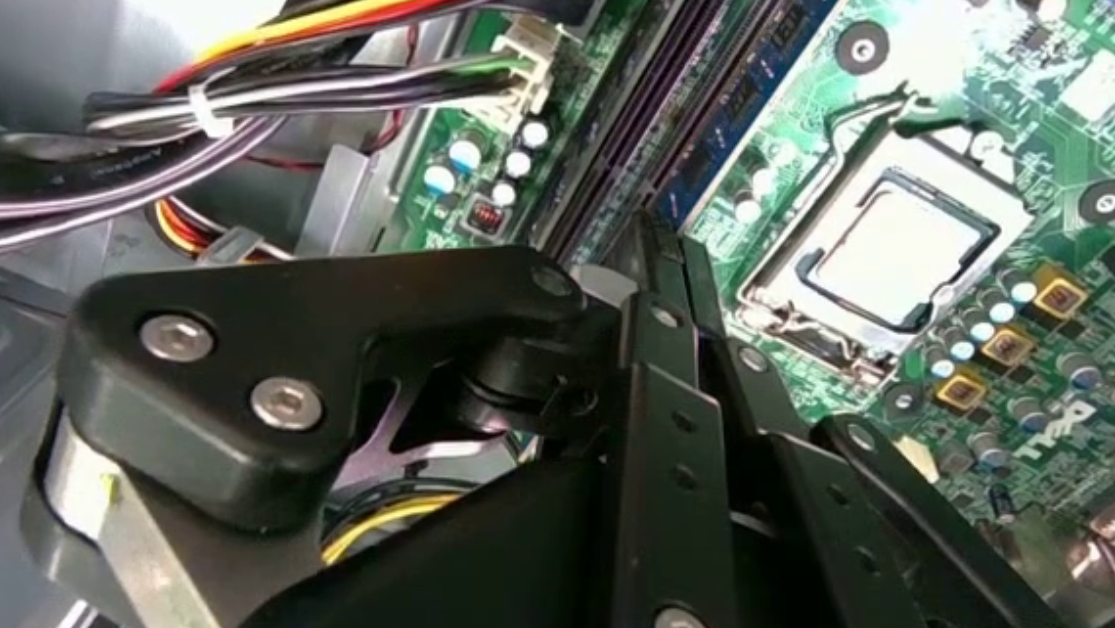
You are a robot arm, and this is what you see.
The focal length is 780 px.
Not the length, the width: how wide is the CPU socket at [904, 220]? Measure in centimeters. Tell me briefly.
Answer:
The breadth of the CPU socket at [904, 220] is about 6.6 cm.
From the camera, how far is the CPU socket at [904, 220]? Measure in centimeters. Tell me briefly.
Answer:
The distance from the camera to the CPU socket at [904, 220] is 19.3 cm.
